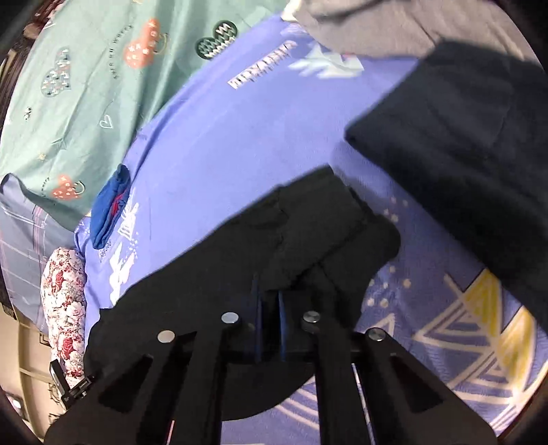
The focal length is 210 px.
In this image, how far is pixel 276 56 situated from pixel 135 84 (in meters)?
0.42

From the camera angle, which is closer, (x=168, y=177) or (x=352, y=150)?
(x=352, y=150)

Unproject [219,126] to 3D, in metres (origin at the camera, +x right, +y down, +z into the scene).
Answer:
(-0.086, -0.163, 0.319)

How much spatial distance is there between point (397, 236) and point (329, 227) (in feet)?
0.15

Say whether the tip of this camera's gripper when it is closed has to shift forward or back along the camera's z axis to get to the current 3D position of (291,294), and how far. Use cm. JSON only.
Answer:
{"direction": "back", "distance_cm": 3.1}

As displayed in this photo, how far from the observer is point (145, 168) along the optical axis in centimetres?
43.8

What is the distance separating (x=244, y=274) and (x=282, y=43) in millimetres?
477

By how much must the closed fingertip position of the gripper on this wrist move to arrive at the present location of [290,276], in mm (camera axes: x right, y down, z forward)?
(11, -3, 2)

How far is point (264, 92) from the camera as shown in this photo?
0.30 metres

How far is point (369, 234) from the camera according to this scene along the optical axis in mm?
122

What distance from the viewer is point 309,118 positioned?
0.703 feet

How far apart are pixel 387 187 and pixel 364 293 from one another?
0.08 metres

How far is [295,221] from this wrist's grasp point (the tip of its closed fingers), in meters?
0.05

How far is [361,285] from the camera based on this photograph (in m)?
0.12

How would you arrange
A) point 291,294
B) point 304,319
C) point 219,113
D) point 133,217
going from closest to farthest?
point 304,319
point 291,294
point 219,113
point 133,217

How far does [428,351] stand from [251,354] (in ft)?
0.32

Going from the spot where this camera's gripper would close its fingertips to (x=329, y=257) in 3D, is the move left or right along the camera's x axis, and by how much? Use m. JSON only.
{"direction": "right", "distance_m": 0.035}

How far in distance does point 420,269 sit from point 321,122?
0.17 meters

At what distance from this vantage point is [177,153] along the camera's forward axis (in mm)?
368

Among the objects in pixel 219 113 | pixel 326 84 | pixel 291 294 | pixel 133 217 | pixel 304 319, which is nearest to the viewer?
pixel 304 319

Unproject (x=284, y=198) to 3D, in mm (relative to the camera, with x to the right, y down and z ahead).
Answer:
(10, -20, 166)

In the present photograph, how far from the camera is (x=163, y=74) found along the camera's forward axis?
0.44 m

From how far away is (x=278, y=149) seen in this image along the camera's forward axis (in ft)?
0.72

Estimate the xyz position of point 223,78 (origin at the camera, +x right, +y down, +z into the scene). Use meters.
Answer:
(-0.107, -0.324, 0.381)

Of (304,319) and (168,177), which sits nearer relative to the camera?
(304,319)

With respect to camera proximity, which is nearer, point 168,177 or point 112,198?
point 168,177

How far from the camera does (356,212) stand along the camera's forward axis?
0.416ft
